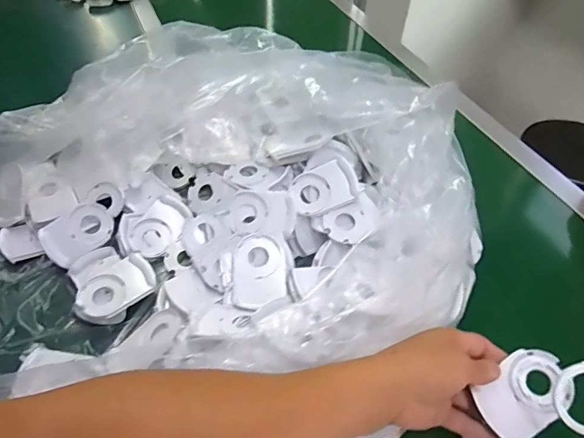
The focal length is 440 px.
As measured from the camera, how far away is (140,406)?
0.861 feet

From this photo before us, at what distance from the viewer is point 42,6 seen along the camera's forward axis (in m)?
1.135

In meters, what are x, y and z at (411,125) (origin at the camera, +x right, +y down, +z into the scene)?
(0.140, -0.110, 0.532)

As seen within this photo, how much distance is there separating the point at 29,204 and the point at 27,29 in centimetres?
100.3

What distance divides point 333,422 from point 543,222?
168.0cm

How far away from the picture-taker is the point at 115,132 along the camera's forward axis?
1.861ft

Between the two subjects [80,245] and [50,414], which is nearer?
[50,414]

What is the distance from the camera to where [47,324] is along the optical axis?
1.601 ft

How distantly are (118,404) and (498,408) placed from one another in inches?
12.33

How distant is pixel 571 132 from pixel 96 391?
149.1cm

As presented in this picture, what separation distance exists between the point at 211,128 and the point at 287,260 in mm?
195

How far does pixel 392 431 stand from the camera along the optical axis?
0.403 meters

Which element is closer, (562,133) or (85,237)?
(85,237)

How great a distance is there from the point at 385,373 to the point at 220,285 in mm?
232

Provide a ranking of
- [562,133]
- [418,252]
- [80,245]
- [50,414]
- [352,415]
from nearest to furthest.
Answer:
[50,414], [352,415], [418,252], [80,245], [562,133]

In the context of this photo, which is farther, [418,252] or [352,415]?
[418,252]

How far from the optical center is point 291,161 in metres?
0.577

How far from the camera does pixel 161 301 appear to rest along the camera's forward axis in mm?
498

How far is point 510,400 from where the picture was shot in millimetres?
393

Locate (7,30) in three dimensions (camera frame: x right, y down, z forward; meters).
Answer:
(-0.840, -0.557, 1.261)

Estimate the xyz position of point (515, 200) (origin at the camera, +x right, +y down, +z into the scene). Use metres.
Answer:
(0.869, -0.073, 1.780)

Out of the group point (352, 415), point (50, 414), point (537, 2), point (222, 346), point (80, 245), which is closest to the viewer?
point (50, 414)

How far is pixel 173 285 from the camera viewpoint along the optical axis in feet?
1.665
